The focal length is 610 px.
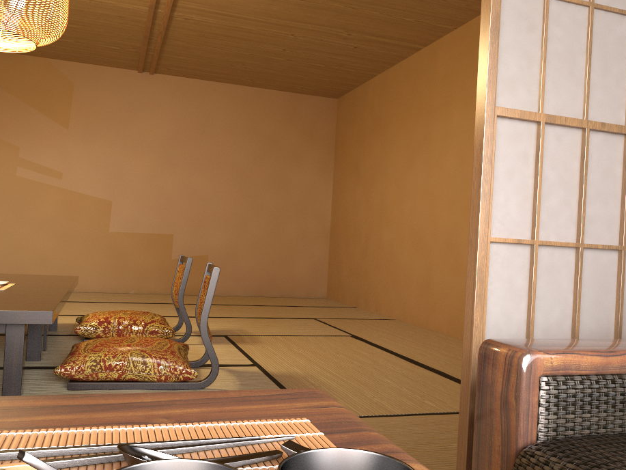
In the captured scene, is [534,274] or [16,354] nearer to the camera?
[534,274]

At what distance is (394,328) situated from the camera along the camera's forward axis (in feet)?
16.6

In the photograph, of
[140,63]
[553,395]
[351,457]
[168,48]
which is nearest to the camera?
[351,457]

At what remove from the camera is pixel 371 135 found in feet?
21.4

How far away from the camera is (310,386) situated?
2.85 metres

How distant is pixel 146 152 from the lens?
687 centimetres

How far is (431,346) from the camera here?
4.21 metres

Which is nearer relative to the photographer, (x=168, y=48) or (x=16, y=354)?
(x=16, y=354)

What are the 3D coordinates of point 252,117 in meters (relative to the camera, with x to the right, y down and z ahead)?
(-0.73, -1.41, 7.25)

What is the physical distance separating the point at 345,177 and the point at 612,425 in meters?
6.30

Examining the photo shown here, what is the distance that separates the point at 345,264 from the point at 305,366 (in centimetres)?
374

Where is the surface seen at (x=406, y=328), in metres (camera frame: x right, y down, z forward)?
(0.80, 0.79, 5.13)

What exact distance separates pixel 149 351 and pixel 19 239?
14.7 ft

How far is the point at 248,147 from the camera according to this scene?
23.7 ft

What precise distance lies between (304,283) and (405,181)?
2304mm

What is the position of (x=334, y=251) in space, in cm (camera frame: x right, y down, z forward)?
(27, 20, 737)

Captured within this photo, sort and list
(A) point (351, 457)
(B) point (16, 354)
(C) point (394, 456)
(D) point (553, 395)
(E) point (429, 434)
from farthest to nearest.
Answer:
(B) point (16, 354), (E) point (429, 434), (D) point (553, 395), (C) point (394, 456), (A) point (351, 457)

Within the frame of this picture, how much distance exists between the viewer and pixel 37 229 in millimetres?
6514

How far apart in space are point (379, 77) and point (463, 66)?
1.66 metres

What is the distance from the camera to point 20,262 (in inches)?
254

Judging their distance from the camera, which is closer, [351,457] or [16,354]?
[351,457]

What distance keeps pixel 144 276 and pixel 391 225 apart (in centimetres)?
289

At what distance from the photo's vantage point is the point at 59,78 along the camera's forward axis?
6579 mm
